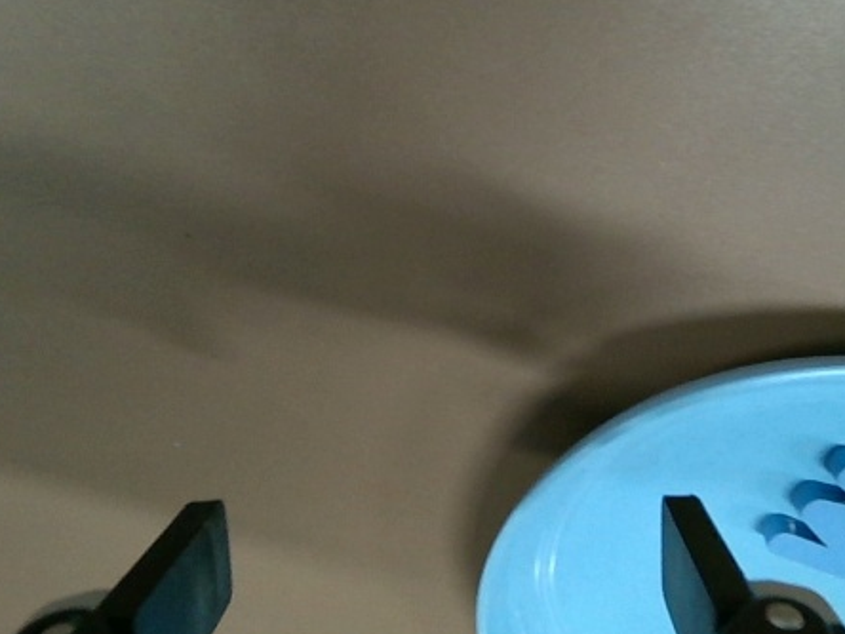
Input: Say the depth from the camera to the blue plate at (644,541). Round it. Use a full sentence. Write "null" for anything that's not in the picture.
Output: Measured from the camera, the blue plate at (644,541) is 9 inches away.
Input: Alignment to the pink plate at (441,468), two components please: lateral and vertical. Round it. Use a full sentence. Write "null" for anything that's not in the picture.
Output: null
